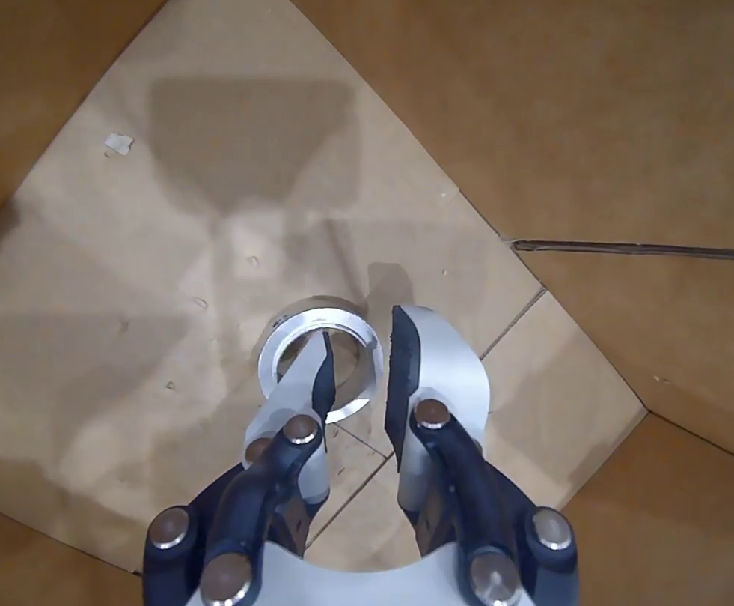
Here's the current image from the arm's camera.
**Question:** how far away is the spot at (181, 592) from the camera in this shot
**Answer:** 2.5 inches

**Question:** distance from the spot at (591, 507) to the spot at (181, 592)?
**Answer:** 9.1 inches

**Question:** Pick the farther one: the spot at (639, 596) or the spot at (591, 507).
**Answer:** the spot at (591, 507)

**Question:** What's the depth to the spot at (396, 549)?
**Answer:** 7.7 inches

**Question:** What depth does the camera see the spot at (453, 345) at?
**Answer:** 4.1 inches

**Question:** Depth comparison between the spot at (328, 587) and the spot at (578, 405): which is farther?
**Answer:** the spot at (578, 405)

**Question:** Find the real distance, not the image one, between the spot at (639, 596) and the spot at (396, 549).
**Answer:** 4.9 inches

